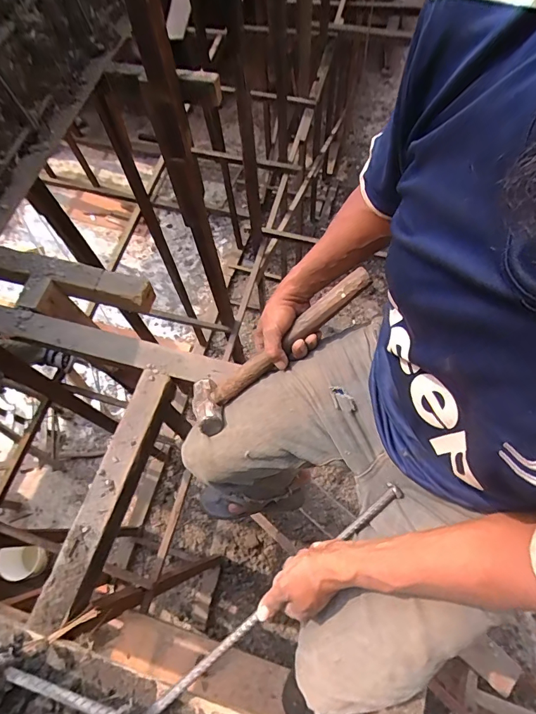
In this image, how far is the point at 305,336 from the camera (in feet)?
1.89

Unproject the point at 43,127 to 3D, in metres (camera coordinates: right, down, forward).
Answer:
(-0.474, -0.484, 0.863)

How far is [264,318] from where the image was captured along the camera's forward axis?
1.895ft

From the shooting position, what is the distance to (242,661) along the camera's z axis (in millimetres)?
1429

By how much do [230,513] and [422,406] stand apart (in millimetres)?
732

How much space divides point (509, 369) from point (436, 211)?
113mm

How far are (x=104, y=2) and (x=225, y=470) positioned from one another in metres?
0.99

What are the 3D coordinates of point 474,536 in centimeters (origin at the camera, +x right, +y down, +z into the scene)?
(20.6, 17.9, 40.8)

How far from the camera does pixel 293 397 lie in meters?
0.57

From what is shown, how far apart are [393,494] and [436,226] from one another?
379 millimetres

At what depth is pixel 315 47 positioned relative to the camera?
2128mm

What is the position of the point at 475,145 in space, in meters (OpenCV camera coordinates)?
(0.119, -0.122, 0.235)

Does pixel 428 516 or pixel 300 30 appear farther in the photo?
pixel 300 30

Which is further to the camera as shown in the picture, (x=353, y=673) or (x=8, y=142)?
(x=8, y=142)

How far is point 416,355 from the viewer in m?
0.35

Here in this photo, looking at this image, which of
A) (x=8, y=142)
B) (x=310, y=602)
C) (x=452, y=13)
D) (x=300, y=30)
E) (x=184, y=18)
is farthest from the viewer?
(x=184, y=18)

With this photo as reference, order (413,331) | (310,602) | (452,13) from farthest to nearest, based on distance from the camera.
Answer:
(310,602)
(413,331)
(452,13)

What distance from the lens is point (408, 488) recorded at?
53.3 centimetres

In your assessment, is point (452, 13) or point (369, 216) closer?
point (452, 13)

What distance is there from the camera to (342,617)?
50.0 cm

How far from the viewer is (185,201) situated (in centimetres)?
127.4

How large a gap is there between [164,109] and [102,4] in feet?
0.78

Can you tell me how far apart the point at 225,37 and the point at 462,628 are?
2.69 m
